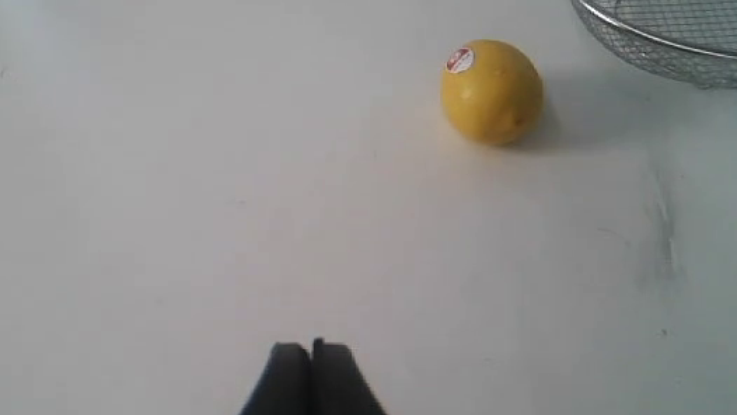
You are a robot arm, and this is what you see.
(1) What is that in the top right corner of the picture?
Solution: It is part of a metal wire-mesh basket or strainer with a shiny rim.
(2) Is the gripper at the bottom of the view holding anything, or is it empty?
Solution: It looks empty
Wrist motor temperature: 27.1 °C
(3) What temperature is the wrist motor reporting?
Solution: 27.1 °C
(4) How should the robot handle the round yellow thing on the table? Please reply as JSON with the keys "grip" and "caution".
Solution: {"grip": "close the fingers gently around its sides", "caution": "it is round and may roll if nudged"}
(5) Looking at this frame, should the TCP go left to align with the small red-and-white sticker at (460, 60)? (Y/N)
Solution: N.
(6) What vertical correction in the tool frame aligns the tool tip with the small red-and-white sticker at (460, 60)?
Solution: 1.2 cm up.
